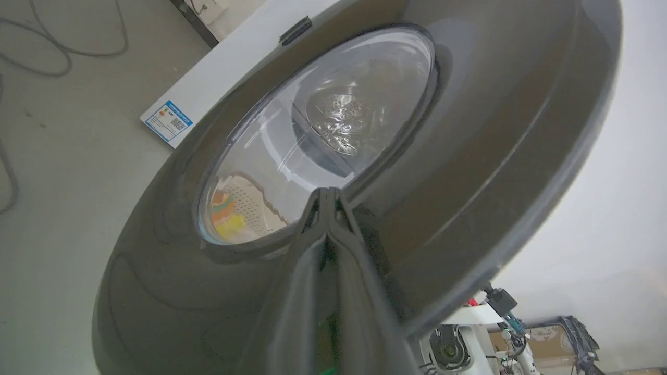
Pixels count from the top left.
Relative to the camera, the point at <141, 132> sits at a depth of 60 cm.
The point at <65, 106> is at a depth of 48 cm.
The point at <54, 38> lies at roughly 50 cm from the camera.
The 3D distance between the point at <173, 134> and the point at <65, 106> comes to 21 cm.
